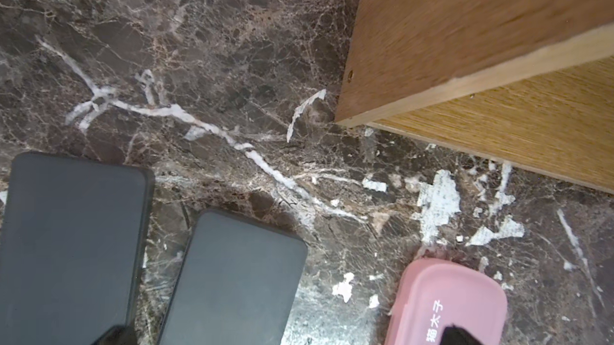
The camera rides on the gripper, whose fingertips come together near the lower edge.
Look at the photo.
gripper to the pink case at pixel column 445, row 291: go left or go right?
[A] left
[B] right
[B]
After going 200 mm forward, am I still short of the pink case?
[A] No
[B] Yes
[A]
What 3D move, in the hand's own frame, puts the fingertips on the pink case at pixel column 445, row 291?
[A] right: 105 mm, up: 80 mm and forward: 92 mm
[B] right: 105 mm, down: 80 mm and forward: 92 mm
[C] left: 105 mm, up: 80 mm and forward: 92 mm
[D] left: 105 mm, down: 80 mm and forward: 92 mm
[B]
